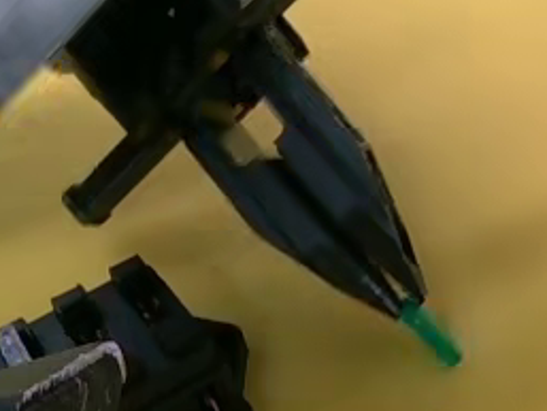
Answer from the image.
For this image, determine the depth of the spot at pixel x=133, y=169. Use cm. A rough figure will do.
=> 21 centimetres
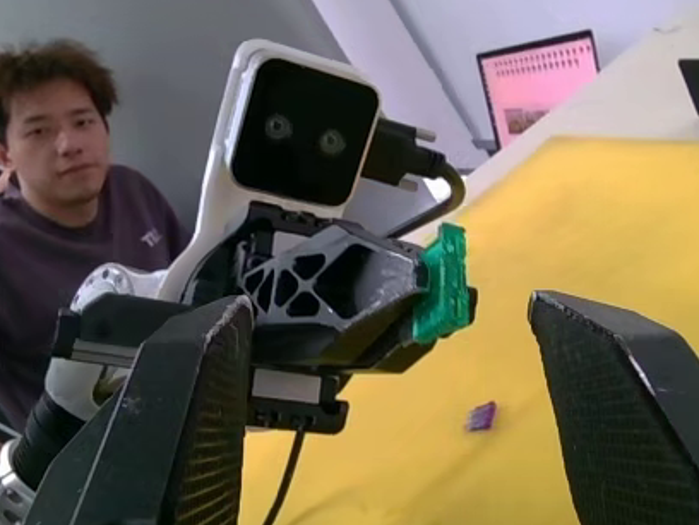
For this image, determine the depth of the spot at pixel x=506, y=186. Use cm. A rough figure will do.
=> 63 centimetres
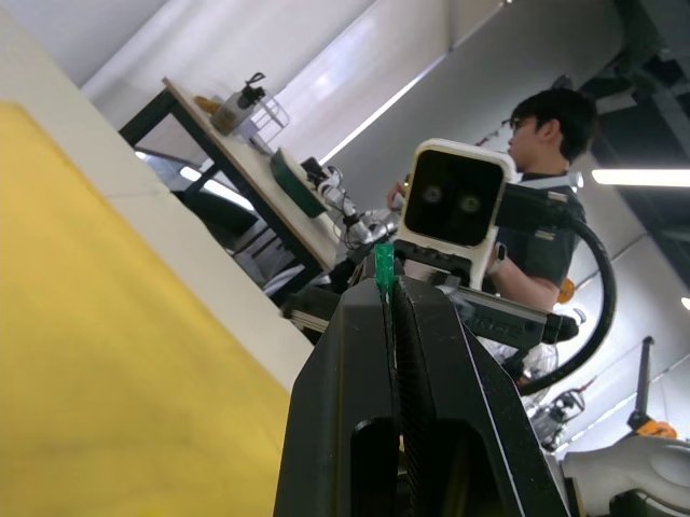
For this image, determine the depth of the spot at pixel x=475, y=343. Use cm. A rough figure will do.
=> 7 centimetres
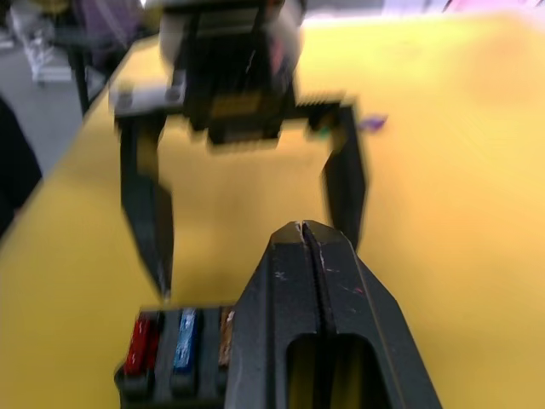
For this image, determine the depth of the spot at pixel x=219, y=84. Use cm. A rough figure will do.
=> 13 centimetres
